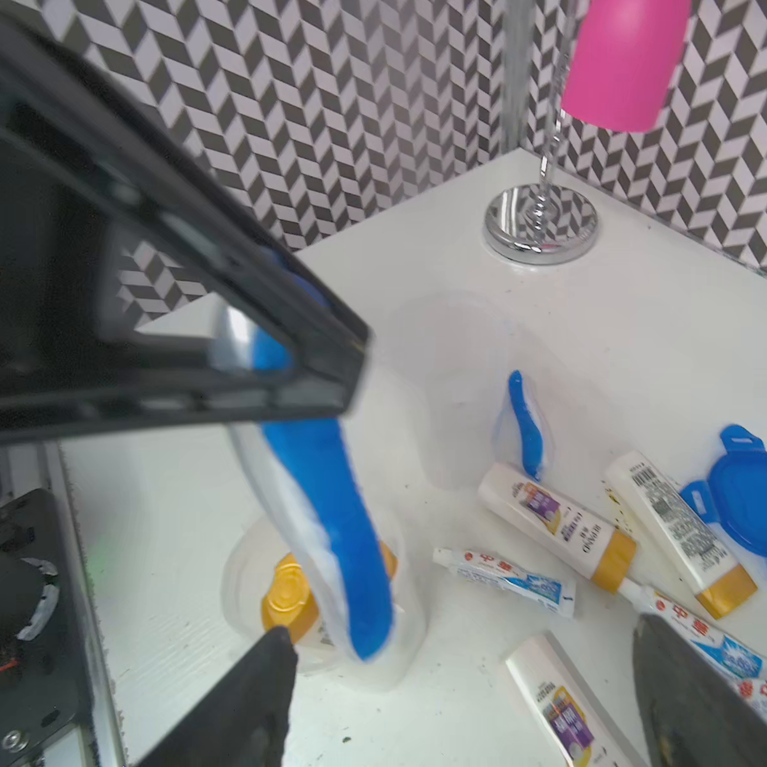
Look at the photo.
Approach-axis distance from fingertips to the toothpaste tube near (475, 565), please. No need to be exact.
7 in or so.
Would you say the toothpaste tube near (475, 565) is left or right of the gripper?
Right, I think.
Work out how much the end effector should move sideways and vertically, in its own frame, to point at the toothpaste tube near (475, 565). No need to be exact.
Go 1 in right and 6 in down.
